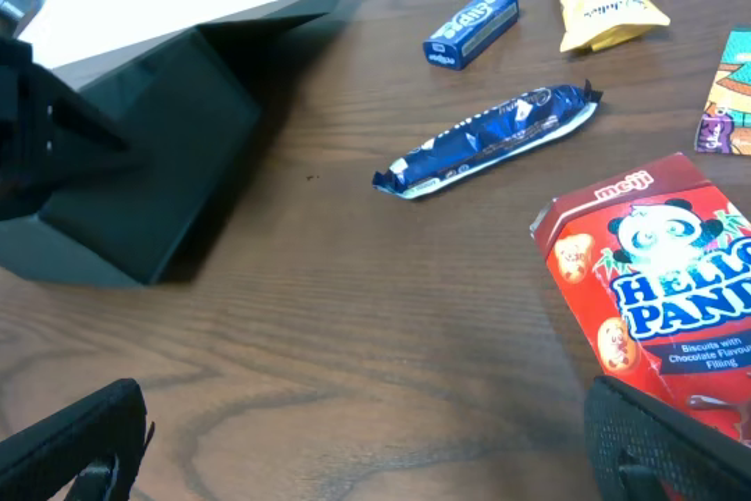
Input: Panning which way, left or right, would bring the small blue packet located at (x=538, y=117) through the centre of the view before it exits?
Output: right
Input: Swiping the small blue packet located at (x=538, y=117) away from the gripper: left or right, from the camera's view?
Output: right
